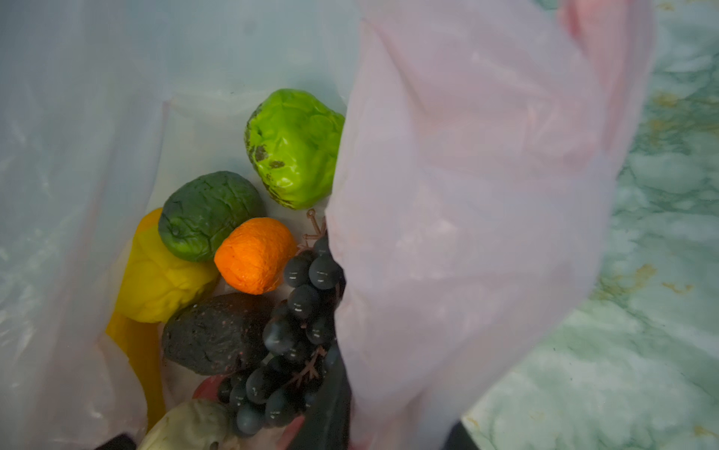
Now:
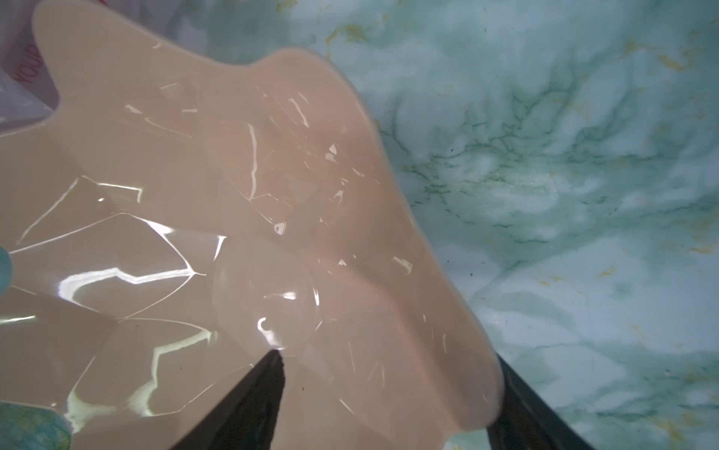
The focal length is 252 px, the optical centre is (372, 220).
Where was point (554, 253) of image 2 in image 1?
out of view
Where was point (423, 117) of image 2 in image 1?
[518, 432]
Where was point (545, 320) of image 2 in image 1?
out of view
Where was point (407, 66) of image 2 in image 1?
[505, 386]
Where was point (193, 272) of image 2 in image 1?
out of view
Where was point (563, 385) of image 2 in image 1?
out of view
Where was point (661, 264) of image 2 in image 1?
out of view
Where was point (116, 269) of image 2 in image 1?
out of view
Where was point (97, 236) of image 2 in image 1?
out of view
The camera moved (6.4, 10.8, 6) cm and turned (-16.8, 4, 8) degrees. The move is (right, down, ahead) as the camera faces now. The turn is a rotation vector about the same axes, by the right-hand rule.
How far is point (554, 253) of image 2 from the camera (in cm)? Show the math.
Same point in image 1: out of view, so can't triangulate
Depth ~ 12.8 cm
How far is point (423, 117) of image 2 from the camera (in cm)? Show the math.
Same point in image 1: (518, 432)
Lens distortion: small, but non-square pixels can throw off triangulation
Depth ~ 12.8 cm
